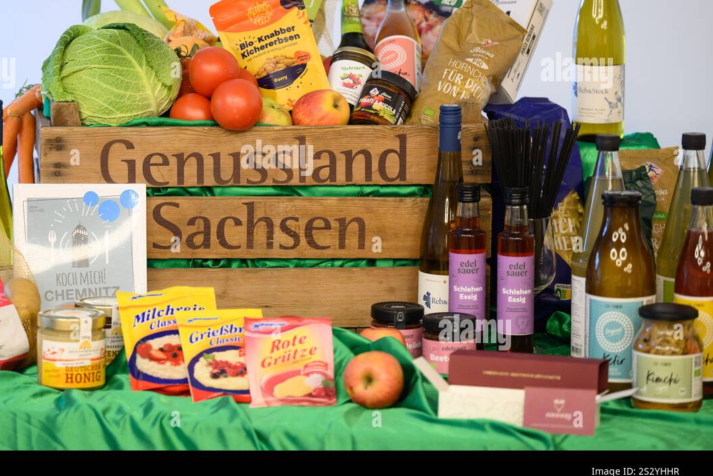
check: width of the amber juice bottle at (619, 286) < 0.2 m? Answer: yep
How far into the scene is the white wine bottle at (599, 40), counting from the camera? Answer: 2.07 m
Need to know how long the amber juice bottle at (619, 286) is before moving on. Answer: 0.24 m
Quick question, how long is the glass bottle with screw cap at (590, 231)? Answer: 0.30 m
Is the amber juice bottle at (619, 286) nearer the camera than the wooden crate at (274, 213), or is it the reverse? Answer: the amber juice bottle
